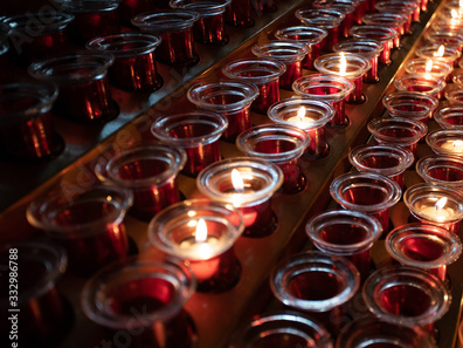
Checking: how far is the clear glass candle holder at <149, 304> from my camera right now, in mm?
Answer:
Approximately 478 mm.
